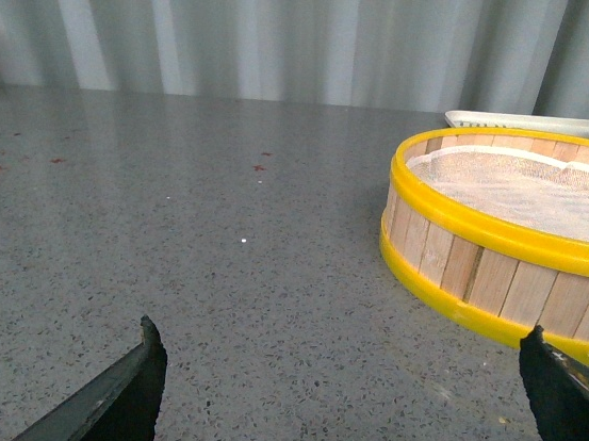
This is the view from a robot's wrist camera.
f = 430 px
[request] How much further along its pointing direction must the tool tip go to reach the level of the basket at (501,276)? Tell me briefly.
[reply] About 4.3 inches, forward only.
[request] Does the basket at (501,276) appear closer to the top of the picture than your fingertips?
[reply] Yes.
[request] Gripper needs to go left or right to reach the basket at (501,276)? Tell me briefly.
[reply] Hmm, right.
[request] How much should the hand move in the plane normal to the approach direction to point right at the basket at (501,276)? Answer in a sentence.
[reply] Move 3.8 inches to the right and 1.9 inches down.
